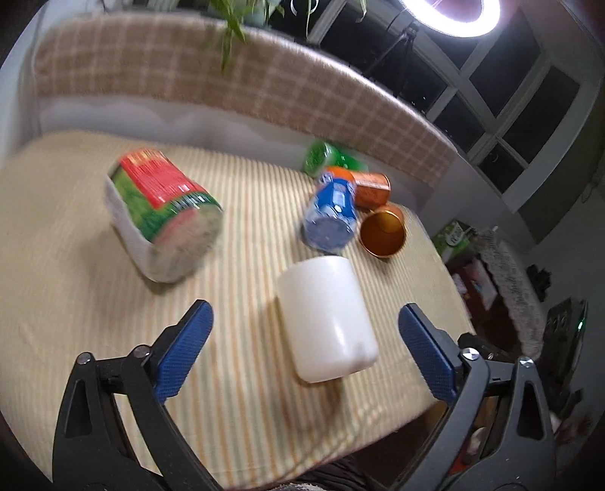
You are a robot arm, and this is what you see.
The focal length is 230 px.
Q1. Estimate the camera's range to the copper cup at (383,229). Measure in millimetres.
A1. 369mm

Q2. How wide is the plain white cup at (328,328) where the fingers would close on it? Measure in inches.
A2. 2.6in

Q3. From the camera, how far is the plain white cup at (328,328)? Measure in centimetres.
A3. 15.9cm

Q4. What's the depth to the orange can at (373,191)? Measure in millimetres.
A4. 375mm

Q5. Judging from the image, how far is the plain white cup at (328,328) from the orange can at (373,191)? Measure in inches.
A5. 10.9in

